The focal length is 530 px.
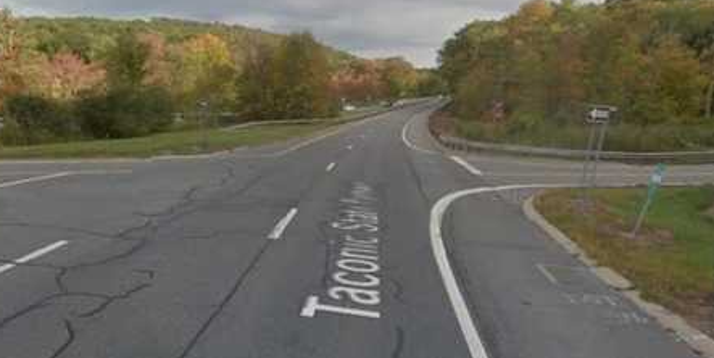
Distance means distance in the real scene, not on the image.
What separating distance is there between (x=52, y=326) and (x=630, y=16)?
37549 millimetres

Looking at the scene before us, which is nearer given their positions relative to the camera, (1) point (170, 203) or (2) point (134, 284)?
(2) point (134, 284)

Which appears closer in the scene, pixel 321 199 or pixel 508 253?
pixel 508 253

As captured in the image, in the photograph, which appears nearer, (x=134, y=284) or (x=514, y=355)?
(x=514, y=355)

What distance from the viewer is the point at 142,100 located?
37537mm

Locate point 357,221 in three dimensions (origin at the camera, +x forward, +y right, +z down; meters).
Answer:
(10.15, -0.01, 0.82)

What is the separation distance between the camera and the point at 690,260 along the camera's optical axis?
28.5 ft

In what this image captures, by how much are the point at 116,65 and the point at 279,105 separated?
19.1 m

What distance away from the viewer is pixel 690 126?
100.0 ft

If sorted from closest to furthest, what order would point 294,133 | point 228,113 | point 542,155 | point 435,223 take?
1. point 435,223
2. point 542,155
3. point 294,133
4. point 228,113

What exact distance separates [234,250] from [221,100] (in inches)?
2221

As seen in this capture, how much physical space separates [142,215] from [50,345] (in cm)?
609

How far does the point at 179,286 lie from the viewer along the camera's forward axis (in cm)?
600

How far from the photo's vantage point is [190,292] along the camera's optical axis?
19.0 feet

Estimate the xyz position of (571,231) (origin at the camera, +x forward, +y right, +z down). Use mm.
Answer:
(10052, 4047, 987)

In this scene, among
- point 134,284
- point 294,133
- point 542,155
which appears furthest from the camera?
point 294,133

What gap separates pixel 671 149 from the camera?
28721 millimetres

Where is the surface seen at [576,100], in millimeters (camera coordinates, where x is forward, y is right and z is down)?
(35300, 14599, -5233)

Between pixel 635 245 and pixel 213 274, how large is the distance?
7.28 metres

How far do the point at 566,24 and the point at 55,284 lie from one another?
44.8m

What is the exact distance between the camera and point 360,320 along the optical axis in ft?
16.9

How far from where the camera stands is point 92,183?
15003 millimetres

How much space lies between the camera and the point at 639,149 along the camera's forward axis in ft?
94.1
